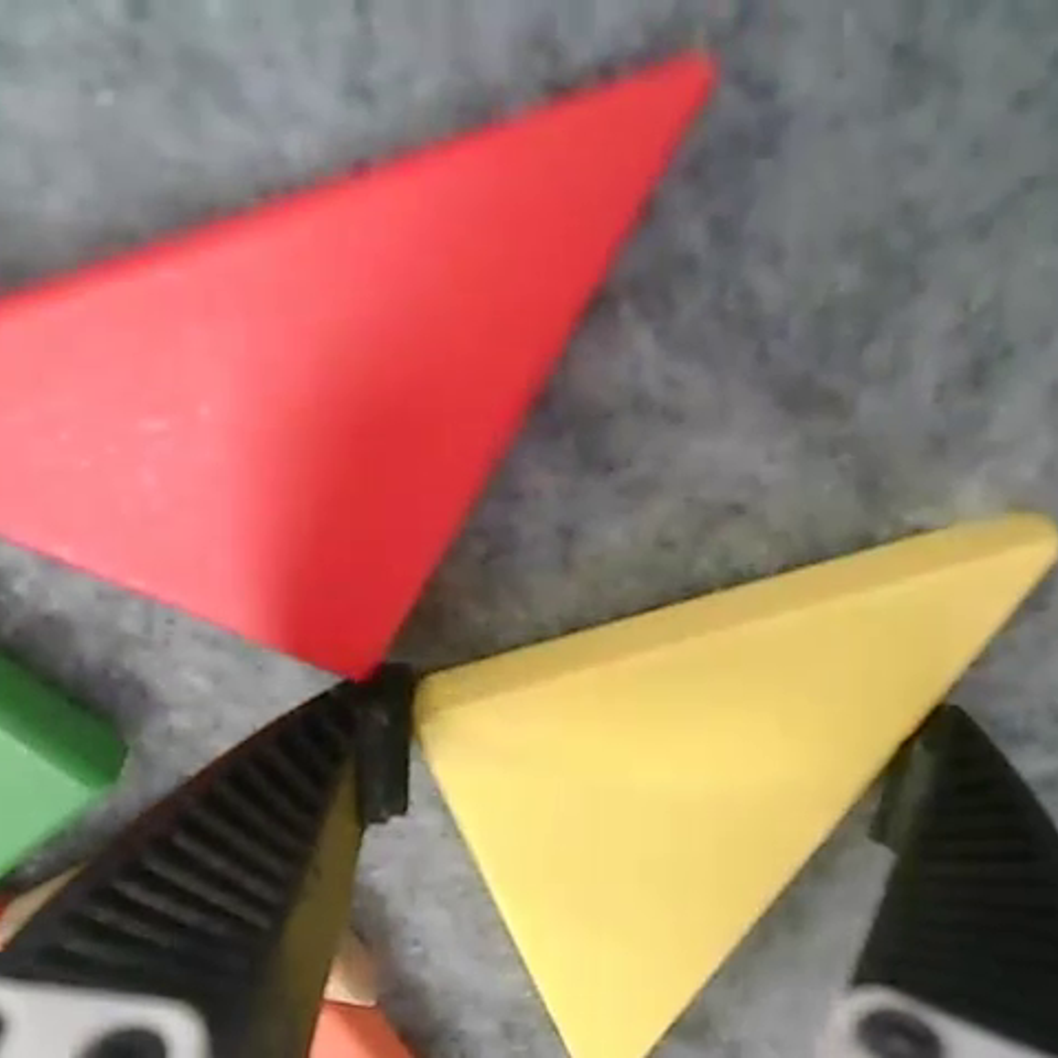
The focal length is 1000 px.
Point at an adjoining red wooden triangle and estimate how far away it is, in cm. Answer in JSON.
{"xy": [252, 417], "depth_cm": 9.6}
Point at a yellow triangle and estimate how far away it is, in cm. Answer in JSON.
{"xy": [644, 772], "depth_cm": 11.4}
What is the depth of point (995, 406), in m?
0.098
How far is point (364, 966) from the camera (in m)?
0.137
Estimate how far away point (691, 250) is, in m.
0.093
